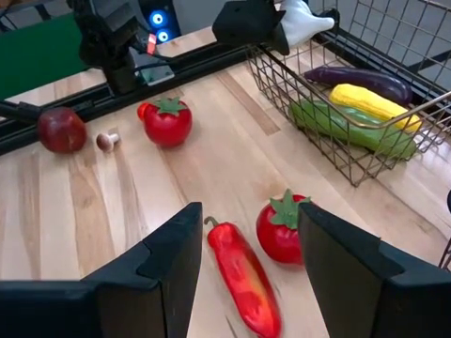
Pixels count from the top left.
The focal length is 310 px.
Q1. Is the gripper more to the left than the tomato at column 282, row 230 is? Yes or no?
A1. yes

Q2. How far is the red pepper at column 243, row 277 from my fingertips (m)?
A2. about 0.188 meters

Q3. How much farther forward along the gripper's pointing direction is the tomato at column 282, row 230 than the fingertips (m)?
A3. about 0.140 meters

